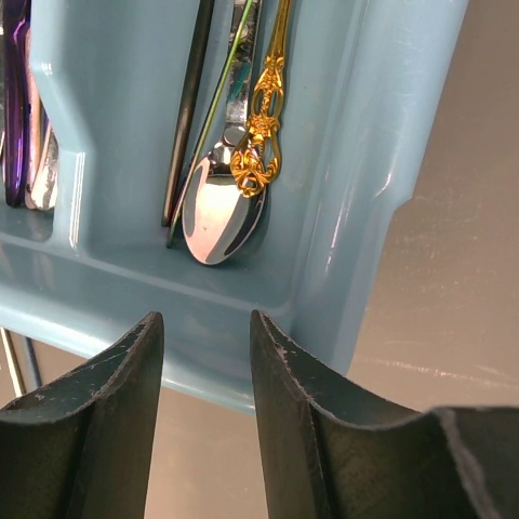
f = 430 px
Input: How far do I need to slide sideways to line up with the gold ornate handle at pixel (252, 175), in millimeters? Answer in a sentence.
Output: Measured left/right from the fingertips, the gold ornate handle at pixel (252, 175) sits 21 mm to the right.
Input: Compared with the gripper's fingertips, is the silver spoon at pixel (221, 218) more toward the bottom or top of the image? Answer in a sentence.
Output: The silver spoon at pixel (221, 218) is closer to the top edge than the gripper's fingertips.
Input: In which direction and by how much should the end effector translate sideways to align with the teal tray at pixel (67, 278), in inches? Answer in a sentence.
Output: The sideways correction needed to align the end effector with the teal tray at pixel (67, 278) is 2.5 in to the left.
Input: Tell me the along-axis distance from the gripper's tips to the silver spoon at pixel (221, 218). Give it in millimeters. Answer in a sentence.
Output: The forward distance from the fingertips along the approach axis to the silver spoon at pixel (221, 218) is 72 mm.
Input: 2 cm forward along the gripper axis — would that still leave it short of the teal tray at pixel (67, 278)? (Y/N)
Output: Y
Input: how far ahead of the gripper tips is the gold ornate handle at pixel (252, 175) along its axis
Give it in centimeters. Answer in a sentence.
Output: In the pointing direction, the distance still to close between the jaws and the gold ornate handle at pixel (252, 175) is 8.7 cm.
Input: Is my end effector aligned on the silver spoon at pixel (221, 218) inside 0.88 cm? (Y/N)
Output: N
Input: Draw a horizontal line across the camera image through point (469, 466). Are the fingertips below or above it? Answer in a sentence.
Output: In the camera image, the fingertips are above point (469, 466).
